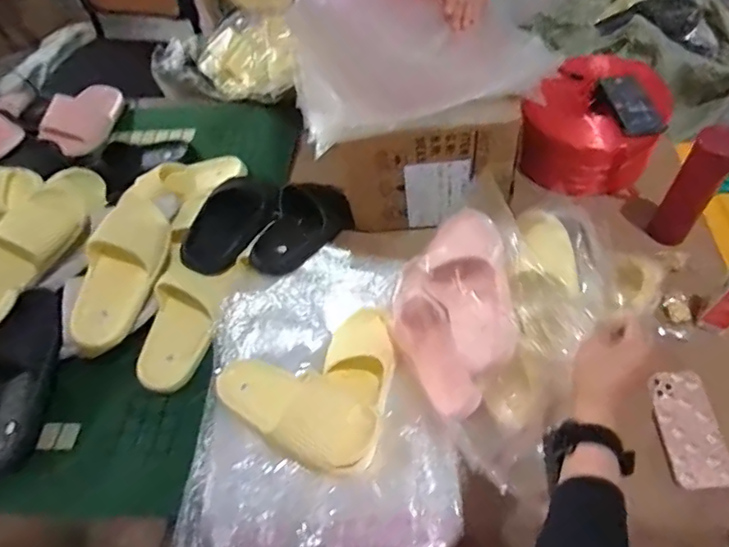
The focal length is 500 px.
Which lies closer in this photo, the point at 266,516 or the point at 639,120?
the point at 266,516

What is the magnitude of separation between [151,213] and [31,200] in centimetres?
20.3

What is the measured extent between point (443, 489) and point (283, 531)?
0.203 metres

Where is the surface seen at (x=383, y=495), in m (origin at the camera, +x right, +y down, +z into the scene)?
(0.026, 0.283, 0.637)

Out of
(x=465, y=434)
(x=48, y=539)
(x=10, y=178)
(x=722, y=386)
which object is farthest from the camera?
(x=10, y=178)

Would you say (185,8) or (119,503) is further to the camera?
(185,8)

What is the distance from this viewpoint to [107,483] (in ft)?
2.438

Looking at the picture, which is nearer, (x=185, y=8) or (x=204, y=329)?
(x=204, y=329)

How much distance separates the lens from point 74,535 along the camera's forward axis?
2.330 feet

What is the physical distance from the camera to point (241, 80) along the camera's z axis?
3.809ft

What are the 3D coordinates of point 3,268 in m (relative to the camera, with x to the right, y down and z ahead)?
(-0.567, -0.008, 0.844)

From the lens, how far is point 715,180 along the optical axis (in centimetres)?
70.0

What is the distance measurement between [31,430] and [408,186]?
671 millimetres

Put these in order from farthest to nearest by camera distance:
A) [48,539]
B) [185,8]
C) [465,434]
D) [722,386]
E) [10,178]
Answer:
[185,8], [10,178], [722,386], [48,539], [465,434]

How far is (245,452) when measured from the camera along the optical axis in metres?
0.680

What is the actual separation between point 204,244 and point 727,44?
1205 mm

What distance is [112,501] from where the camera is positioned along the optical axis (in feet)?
2.396

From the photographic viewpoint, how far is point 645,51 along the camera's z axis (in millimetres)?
1006

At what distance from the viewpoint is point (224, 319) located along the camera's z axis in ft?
2.566

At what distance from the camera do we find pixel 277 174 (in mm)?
1050

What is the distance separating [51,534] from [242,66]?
0.960 meters

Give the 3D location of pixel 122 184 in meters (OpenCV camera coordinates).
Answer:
(-0.461, -0.171, 1.005)

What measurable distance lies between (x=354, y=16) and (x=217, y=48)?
0.475 metres
